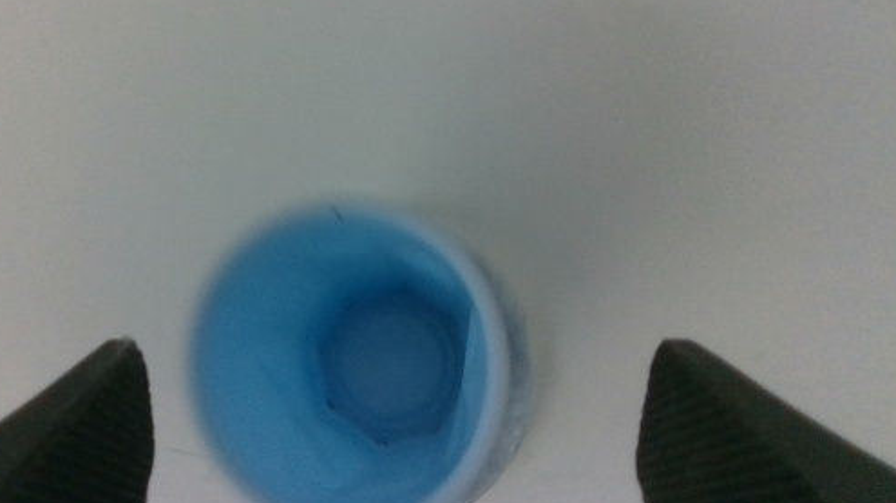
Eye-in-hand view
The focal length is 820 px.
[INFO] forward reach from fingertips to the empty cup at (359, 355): 0.117 meters
